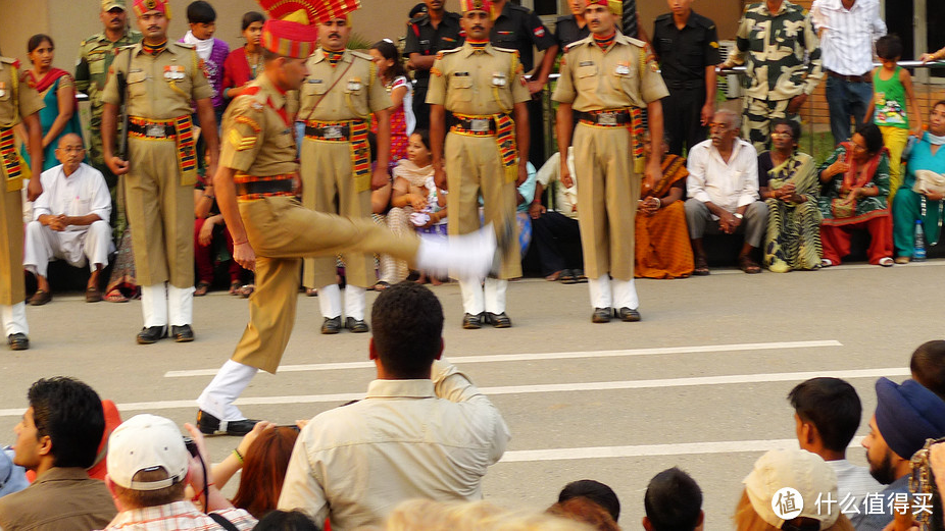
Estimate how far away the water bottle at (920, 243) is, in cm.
1052.3
